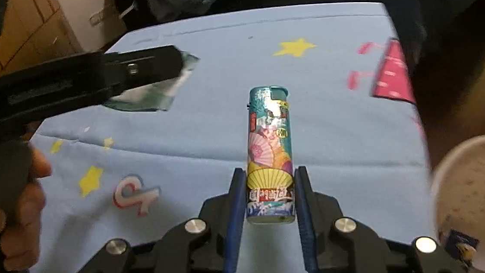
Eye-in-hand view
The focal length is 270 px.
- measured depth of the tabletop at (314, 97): 0.250 m
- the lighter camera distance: 0.117 m
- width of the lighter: 0.020 m
